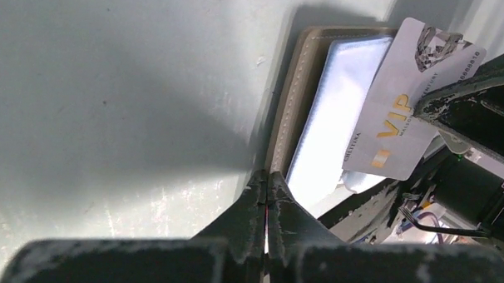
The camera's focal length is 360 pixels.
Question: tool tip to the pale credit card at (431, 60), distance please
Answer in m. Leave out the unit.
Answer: 0.105

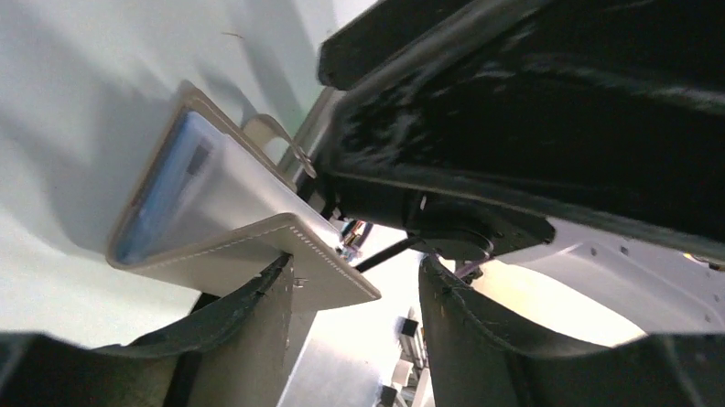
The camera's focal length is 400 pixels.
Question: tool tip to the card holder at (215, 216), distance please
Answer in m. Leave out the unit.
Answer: 0.083

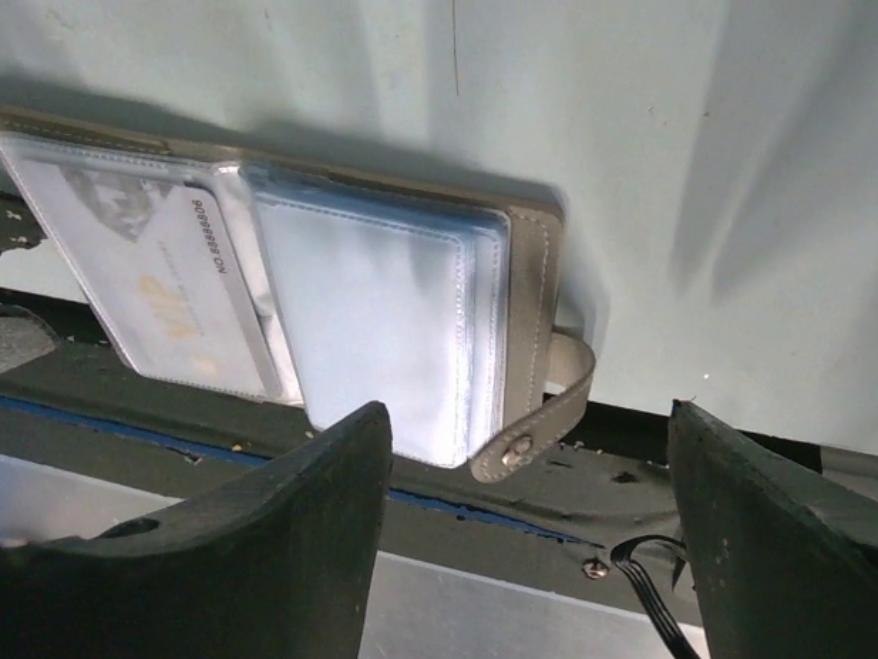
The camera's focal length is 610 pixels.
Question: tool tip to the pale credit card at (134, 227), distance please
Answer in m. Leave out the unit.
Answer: 0.124

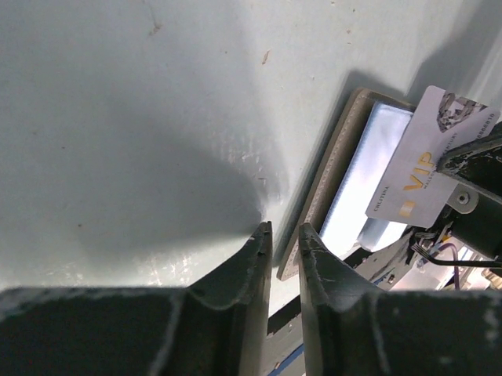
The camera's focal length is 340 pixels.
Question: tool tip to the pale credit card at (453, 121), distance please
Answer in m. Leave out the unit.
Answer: 0.121

